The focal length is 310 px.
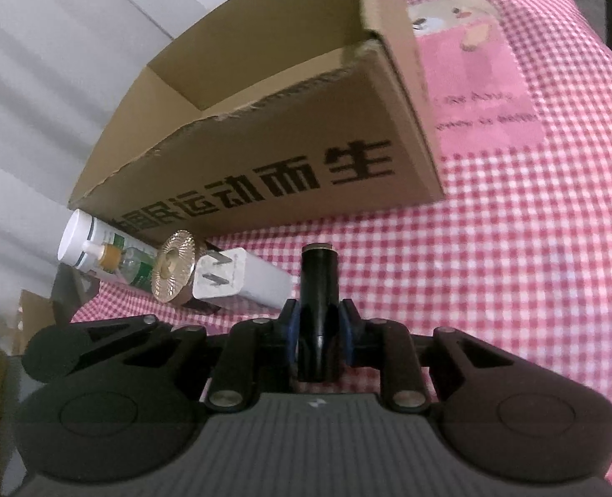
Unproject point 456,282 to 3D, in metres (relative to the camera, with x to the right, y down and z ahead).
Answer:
(0.079, 0.019, 0.151)

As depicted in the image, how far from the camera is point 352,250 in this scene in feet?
0.629

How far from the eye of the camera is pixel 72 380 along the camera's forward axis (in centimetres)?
5.3

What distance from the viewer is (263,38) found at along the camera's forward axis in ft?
0.924

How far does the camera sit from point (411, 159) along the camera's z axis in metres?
0.137

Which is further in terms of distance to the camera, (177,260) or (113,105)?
(113,105)

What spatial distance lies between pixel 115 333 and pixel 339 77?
0.164 meters

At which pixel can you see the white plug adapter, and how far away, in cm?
(239,283), 16.6 cm

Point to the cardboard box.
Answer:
(271, 155)

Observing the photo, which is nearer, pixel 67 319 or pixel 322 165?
pixel 322 165

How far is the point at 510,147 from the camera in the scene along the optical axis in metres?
0.157

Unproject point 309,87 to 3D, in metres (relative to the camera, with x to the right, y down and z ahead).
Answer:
(0.001, -0.058, 0.102)

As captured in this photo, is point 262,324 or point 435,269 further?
point 435,269

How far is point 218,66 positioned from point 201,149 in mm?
256

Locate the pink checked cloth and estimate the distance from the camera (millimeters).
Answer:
(521, 292), 129 millimeters

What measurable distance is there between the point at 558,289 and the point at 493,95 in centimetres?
14.2

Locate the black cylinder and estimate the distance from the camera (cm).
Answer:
(319, 288), 14.2 cm

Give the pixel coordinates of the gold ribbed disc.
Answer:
[172,271]

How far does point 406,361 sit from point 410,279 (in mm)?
99

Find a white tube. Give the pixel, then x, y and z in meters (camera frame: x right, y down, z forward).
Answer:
(84, 242), at (-0.181, -0.004, 0.208)

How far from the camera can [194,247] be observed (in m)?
0.208

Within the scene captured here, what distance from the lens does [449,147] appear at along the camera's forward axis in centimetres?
18.0

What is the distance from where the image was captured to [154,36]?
3.762 ft
